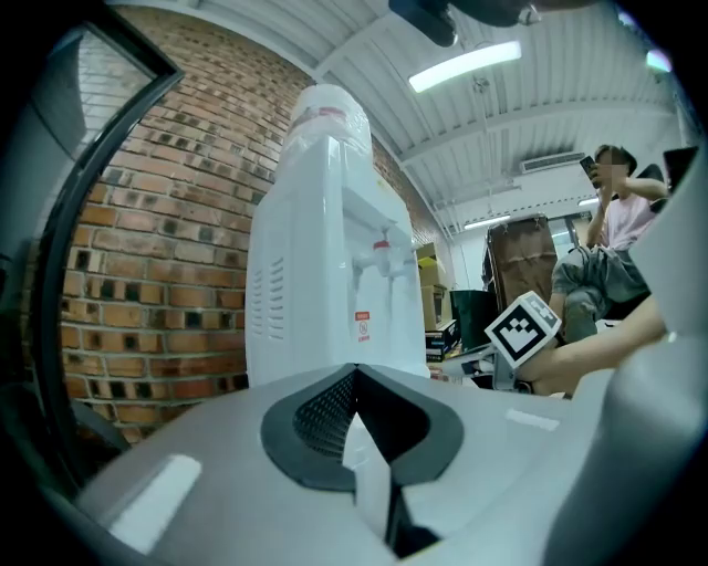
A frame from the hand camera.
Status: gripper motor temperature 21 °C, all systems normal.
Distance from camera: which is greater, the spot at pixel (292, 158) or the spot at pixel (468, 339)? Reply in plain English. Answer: I think the spot at pixel (468, 339).
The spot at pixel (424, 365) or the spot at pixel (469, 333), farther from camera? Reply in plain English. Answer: I'd go with the spot at pixel (469, 333).
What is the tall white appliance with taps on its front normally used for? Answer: Dispensing drinking water
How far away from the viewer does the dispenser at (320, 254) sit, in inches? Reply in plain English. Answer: Its depth is about 6.5 inches.
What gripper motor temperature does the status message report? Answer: 21 °C
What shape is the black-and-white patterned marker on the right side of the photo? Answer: Square
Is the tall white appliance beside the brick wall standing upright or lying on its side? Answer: It is standing upright.
